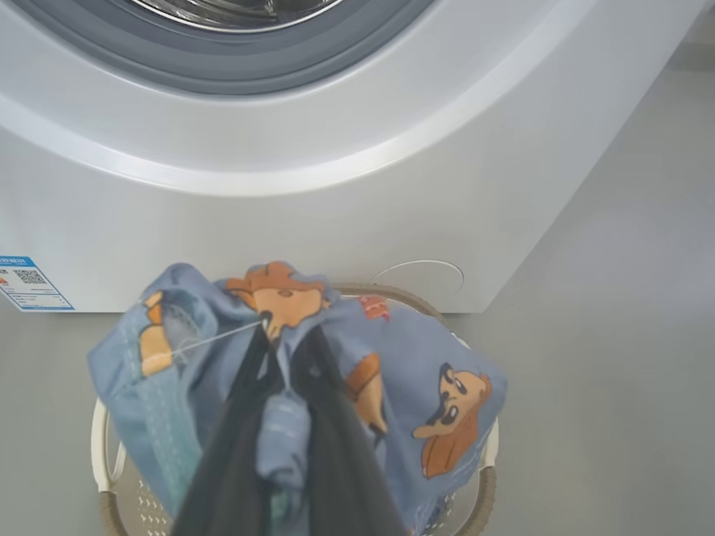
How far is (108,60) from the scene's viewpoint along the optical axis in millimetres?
224

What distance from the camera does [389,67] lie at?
25.8 centimetres

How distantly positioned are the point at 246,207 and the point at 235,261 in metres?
0.076

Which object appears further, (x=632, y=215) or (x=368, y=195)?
(x=632, y=215)

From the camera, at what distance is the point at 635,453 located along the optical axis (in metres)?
0.447

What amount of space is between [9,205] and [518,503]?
1.734 ft

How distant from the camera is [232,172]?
0.304 metres

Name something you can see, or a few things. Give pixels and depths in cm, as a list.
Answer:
- small blue label sticker (19,282): 36.0 cm

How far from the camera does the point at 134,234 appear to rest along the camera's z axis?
327 mm

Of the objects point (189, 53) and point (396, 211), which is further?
point (396, 211)

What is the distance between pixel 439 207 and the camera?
348 millimetres

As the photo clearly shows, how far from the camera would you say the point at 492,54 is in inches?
10.07

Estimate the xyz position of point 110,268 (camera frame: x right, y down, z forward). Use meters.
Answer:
(-0.242, 0.001, 0.360)

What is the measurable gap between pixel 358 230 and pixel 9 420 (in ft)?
1.387

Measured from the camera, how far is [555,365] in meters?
0.492

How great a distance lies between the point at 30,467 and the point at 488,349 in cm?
51.0

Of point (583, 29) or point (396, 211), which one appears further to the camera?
point (396, 211)

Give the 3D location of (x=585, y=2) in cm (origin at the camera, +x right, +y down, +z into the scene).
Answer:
(12.6, -14.8, 22.8)
